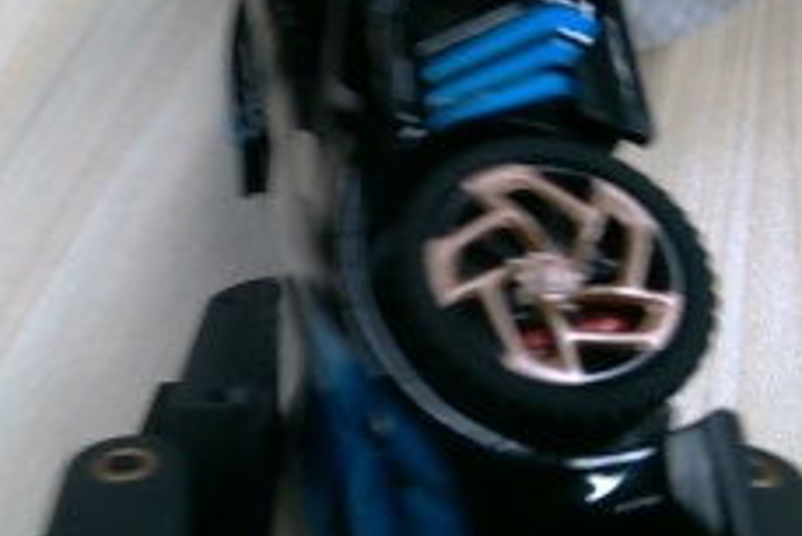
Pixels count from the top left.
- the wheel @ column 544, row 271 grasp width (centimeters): 2.8
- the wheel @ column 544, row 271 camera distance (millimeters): 65
